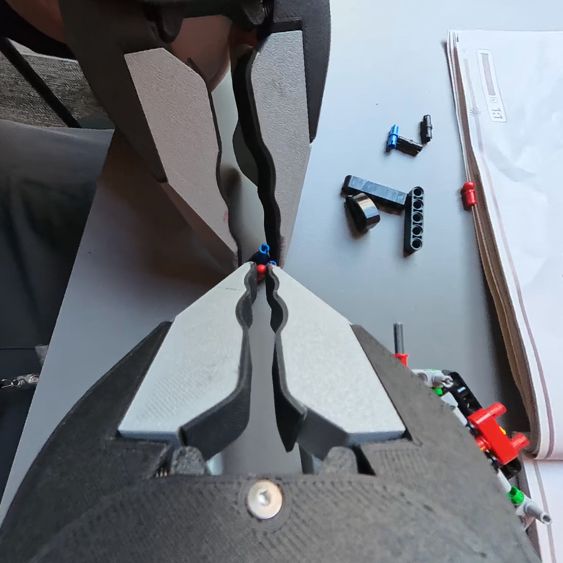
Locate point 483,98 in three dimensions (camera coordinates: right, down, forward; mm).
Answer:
(128, -116, 205)

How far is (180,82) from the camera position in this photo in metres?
0.107

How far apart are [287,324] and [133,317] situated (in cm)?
10.7

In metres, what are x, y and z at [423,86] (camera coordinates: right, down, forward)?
(0.092, -0.127, 0.208)

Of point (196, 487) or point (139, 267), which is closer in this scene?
point (196, 487)

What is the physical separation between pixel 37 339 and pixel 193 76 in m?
0.294

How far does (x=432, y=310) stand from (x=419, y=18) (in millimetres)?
202

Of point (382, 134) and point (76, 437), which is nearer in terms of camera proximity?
point (76, 437)

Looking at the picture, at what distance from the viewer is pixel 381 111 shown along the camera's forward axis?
0.201 m

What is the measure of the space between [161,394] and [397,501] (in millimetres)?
54

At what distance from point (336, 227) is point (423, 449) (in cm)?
13.7

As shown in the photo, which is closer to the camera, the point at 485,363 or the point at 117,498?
the point at 117,498

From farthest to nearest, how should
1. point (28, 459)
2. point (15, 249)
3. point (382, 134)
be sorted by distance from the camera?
1. point (15, 249)
2. point (382, 134)
3. point (28, 459)

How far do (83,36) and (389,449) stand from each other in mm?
141

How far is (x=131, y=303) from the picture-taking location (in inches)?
6.35

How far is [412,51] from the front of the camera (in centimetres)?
21.3

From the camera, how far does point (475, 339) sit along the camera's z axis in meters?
0.173

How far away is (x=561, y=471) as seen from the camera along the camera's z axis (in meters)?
0.156

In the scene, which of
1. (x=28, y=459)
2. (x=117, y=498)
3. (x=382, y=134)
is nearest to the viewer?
(x=117, y=498)

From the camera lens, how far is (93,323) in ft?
0.516

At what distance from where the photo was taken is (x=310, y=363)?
0.266ft

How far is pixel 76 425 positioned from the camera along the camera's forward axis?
0.061m

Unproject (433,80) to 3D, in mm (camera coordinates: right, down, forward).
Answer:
(99, -131, 210)
